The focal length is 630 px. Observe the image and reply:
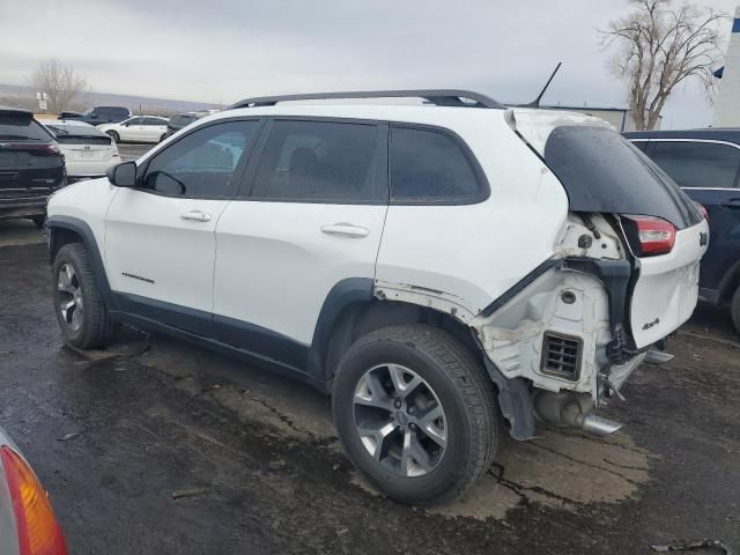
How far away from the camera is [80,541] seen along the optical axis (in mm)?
2633

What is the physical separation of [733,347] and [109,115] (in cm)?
3663

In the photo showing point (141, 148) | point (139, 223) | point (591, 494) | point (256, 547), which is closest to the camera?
point (256, 547)

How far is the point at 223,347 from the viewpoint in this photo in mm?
3822

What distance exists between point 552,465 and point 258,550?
164 cm

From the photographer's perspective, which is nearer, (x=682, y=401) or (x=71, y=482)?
(x=71, y=482)

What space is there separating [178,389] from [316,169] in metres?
1.80

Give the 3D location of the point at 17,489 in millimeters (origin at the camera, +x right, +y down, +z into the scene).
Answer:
(-963, 580, 1729)

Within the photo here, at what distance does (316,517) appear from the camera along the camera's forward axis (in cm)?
285

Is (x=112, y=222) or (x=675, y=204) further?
(x=112, y=222)

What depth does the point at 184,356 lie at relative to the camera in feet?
15.4

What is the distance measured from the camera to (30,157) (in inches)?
328

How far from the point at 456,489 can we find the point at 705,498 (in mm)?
1320

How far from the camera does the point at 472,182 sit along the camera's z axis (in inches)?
112

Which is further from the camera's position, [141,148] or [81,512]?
[141,148]

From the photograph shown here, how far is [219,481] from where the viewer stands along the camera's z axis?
3113mm

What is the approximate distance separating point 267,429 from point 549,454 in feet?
5.24

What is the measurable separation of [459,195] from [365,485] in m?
1.49

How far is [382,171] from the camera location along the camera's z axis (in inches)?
123

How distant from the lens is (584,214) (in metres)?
2.71

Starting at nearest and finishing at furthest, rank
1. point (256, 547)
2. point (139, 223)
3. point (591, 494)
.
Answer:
1. point (256, 547)
2. point (591, 494)
3. point (139, 223)

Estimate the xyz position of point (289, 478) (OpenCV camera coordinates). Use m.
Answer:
(-0.40, 1.00, 3.16)

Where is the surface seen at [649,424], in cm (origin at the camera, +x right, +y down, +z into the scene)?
(173, 91, 392)
